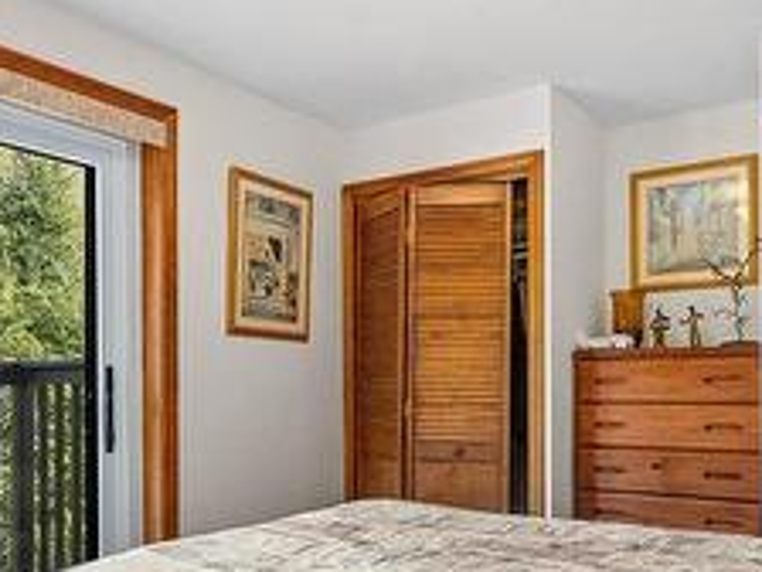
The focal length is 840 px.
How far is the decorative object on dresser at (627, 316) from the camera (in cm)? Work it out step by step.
Endpoints: (634, 287), (633, 346)
Actual span ≈ 27.0 cm
Span in the image = √((634 - 633)² + (346 - 287)²) = 59 px
Distance from the camera = focal length · actual span / span in the image = 840 · 27.0 / 59 = 384.4 cm
